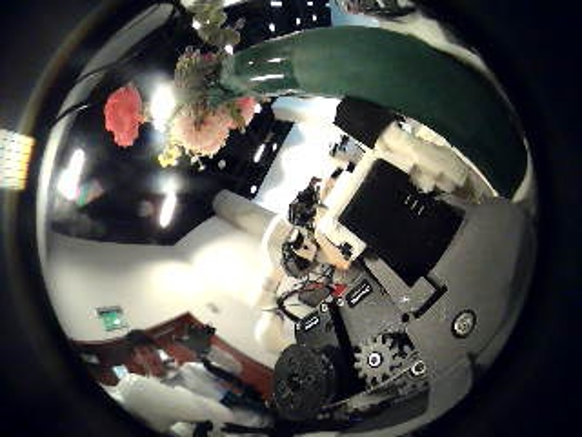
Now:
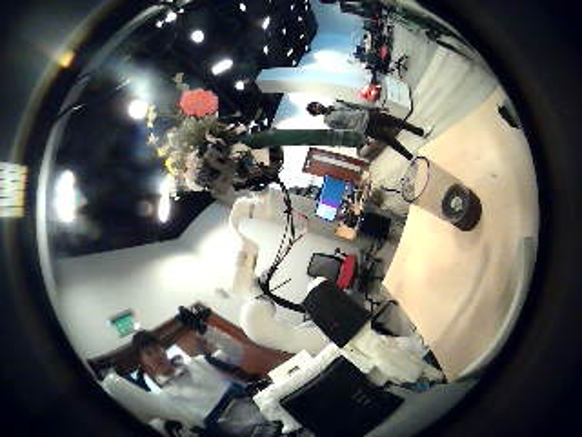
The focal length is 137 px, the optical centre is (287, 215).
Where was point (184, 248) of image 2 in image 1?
[180, 256]
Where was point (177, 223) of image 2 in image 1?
[175, 230]
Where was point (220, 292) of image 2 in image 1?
[210, 306]
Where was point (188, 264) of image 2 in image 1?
[182, 273]
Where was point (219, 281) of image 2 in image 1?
[211, 295]
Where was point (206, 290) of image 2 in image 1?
[197, 301]
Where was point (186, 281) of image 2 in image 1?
[178, 289]
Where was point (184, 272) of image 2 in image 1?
[177, 280]
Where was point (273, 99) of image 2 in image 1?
[285, 125]
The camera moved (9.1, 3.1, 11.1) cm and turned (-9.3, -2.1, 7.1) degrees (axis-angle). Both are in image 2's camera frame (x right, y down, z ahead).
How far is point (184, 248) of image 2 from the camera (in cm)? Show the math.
Match in image 1: (180, 256)
Lens distortion: too large to triangulate
Depth ≈ 208.9 cm
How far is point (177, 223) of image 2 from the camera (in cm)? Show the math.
Match in image 1: (175, 230)
Lens distortion: too large to triangulate
Depth ≈ 244.0 cm
